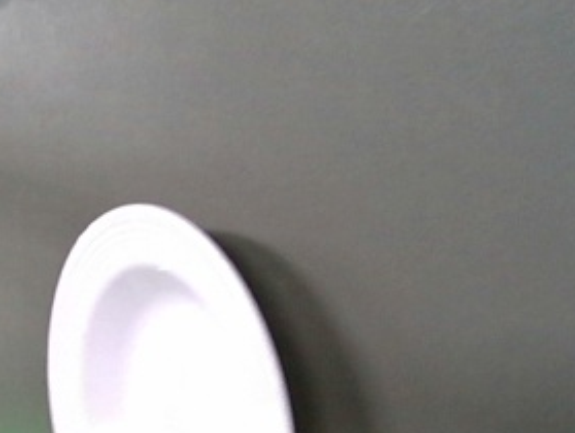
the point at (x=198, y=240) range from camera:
34 centimetres
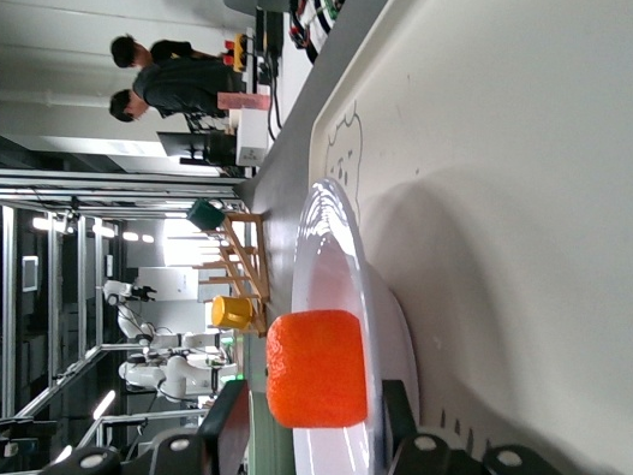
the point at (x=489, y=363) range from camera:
15 centimetres
